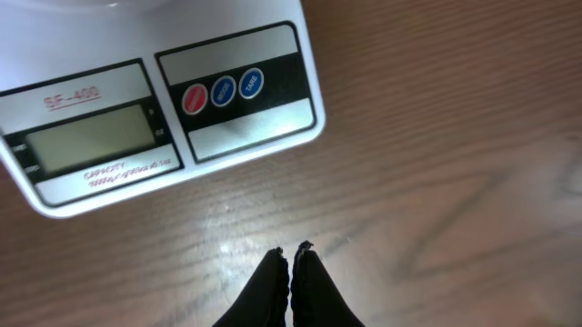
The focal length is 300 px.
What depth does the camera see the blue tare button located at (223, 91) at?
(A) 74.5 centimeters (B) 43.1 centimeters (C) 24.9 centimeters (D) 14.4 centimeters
(D) 14.4 centimeters
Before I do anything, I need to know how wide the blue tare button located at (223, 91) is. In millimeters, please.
11 millimeters.
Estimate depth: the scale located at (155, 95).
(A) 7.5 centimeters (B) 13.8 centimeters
(B) 13.8 centimeters
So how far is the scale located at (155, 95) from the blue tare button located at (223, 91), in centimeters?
3.1 centimeters.
